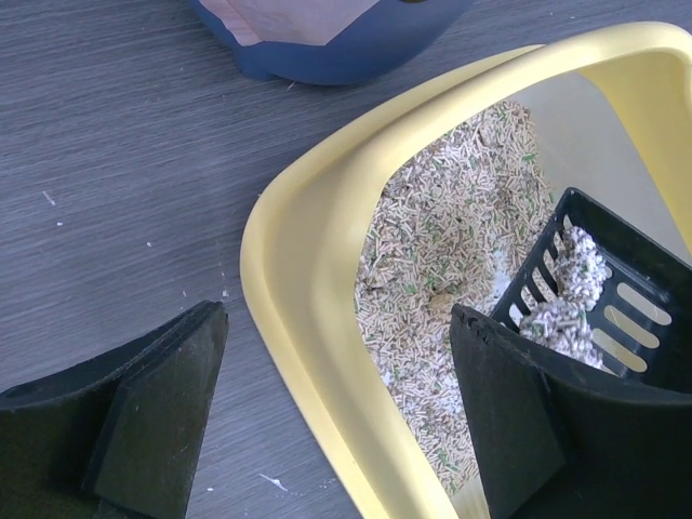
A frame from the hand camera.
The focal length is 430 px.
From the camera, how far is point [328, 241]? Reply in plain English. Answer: In camera coordinates, point [328, 241] has a depth of 0.157 m.
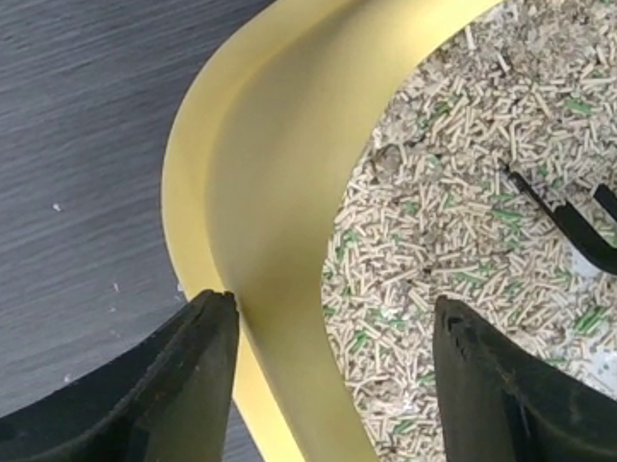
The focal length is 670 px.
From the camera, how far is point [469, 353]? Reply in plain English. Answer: In camera coordinates, point [469, 353] has a depth of 0.104 m.
